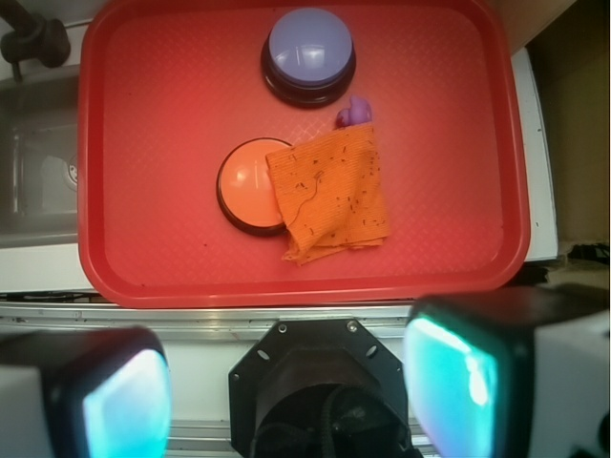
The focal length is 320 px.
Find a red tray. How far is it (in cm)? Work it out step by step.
Location: (115, 142)
Edge pixels: (79, 154), (522, 154)
Span in pixels = 522 − 79 = 443 px
Real span ≈ 41.0 cm
Distance = focal length × real span / span in pixels = 320 × 41.0 / 443 = 29.6 cm
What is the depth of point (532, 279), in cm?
30.0
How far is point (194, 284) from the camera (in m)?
0.283
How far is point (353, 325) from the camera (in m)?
0.264
